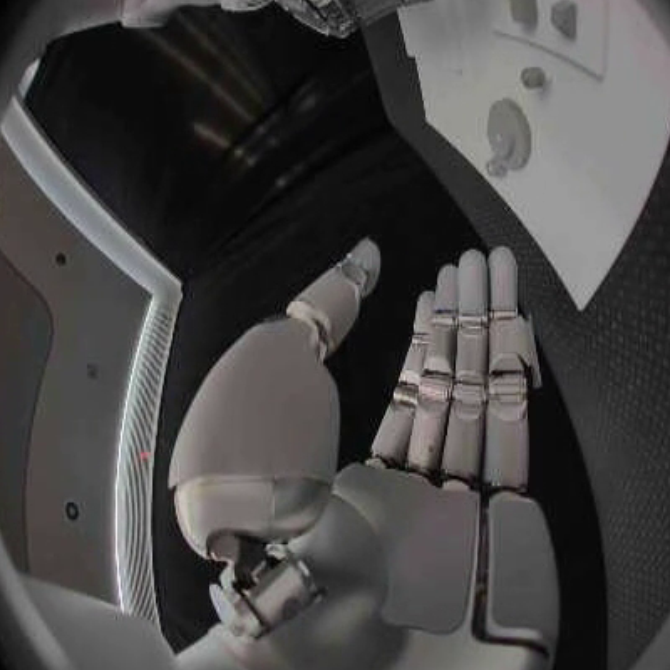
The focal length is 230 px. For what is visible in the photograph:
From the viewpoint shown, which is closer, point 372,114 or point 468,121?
point 468,121

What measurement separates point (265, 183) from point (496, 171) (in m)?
1.333

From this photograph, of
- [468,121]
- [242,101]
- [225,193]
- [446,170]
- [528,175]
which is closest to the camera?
[528,175]

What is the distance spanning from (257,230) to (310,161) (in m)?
0.464

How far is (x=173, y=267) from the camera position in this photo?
5.017 ft

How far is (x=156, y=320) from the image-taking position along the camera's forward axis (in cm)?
140.7

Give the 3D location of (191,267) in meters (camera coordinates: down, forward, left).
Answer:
(-0.421, 1.575, 1.132)

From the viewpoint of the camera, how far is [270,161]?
44.56 inches

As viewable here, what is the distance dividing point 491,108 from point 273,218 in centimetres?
130.4

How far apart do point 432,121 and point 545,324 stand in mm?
343

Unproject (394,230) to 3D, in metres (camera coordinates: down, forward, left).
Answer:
(-0.326, 0.822, -0.225)

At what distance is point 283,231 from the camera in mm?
1180

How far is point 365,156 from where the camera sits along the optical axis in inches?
43.62

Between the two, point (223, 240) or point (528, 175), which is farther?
point (223, 240)

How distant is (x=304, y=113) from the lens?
3.151 feet

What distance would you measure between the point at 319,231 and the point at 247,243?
551mm

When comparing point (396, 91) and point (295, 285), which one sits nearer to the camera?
point (396, 91)

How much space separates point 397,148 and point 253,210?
0.924 metres

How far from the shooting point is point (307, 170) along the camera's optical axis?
1.208 metres

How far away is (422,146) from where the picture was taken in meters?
0.444

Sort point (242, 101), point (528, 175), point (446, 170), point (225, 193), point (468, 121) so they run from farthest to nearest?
point (225, 193)
point (242, 101)
point (446, 170)
point (468, 121)
point (528, 175)

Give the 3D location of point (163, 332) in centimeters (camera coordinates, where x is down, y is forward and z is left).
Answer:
(-1.5, 142.1, 126.9)

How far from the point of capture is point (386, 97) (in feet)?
1.705
